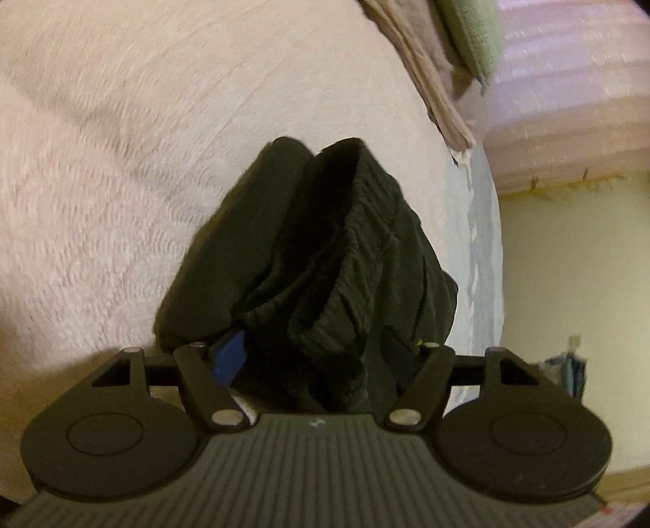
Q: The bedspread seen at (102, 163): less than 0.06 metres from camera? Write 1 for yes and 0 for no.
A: 0
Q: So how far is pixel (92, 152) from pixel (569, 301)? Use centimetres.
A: Close to 227.2 centimetres.
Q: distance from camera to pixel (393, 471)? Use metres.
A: It's about 0.046 metres away.
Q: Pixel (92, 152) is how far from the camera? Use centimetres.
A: Roughly 12.2 centimetres from the viewpoint.
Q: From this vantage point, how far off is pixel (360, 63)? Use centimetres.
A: The depth is 39.5 centimetres.
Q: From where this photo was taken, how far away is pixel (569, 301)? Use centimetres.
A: 151.0 centimetres.
